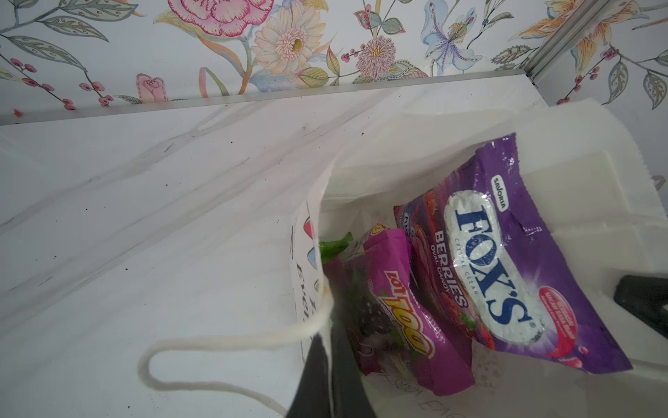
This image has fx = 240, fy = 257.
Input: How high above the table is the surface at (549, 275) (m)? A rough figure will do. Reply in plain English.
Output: It's 0.24 metres up.
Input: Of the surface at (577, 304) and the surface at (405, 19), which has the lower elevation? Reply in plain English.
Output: It's the surface at (405, 19).
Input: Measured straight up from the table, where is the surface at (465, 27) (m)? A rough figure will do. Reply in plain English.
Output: It's 0.08 metres up.
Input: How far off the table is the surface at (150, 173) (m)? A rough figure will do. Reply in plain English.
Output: It's 0.00 metres up.
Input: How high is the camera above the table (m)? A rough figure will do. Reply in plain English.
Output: The camera is at 0.36 metres.
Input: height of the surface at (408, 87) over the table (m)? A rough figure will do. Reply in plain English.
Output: It's 0.00 metres up.
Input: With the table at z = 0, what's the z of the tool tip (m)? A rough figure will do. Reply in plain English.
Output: The tips are 0.25 metres up.
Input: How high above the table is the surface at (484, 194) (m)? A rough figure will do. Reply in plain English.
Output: It's 0.24 metres up.
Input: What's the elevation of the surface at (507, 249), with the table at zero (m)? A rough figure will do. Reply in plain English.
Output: It's 0.23 metres up.
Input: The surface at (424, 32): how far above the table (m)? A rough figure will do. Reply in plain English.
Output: Its height is 0.07 metres.
